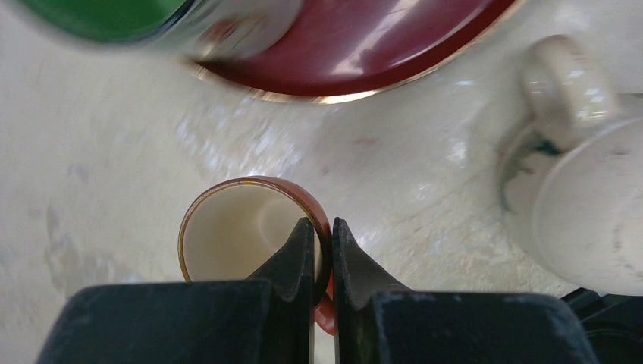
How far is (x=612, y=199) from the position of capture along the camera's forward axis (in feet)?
0.449

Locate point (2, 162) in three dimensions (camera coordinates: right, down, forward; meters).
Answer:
(-0.280, -0.021, 0.281)

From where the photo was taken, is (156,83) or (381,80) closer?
(381,80)

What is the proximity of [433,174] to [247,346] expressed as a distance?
21.6 cm

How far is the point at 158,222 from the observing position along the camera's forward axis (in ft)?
0.908

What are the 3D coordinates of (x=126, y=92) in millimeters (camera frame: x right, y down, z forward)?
(-150, -70, 243)

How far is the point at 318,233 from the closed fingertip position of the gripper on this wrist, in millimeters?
31

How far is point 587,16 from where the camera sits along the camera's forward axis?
0.609ft

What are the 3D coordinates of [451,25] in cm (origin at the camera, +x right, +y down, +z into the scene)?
(7.4, -9.6, 19.5)

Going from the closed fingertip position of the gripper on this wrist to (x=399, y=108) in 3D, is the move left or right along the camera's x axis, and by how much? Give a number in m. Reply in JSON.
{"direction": "right", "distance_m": 0.049}

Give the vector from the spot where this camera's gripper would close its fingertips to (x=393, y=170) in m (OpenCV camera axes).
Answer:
(0.049, -0.038, 0.084)

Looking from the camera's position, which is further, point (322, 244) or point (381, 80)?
point (381, 80)

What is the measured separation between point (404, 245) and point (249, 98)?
15.7 centimetres

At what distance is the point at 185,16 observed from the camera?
0.369 ft

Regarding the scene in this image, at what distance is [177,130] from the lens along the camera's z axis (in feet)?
0.810

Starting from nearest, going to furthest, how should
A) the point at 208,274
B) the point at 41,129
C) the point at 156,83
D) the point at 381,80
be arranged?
1. the point at 208,274
2. the point at 381,80
3. the point at 156,83
4. the point at 41,129

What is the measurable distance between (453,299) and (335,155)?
8.06 inches

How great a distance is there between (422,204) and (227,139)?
15.1 centimetres

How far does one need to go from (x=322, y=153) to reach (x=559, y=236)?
14.7 cm

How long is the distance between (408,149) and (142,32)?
0.546 ft

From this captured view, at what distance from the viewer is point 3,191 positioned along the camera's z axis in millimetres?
291

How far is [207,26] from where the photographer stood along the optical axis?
0.424 ft

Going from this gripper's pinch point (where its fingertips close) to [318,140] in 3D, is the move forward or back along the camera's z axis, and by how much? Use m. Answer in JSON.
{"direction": "forward", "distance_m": 0.085}

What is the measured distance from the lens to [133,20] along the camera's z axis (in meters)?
0.114

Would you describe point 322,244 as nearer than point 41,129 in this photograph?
Yes

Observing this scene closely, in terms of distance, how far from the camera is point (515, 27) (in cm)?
19.3

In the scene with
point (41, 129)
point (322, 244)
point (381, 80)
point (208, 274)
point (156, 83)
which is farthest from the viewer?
point (41, 129)
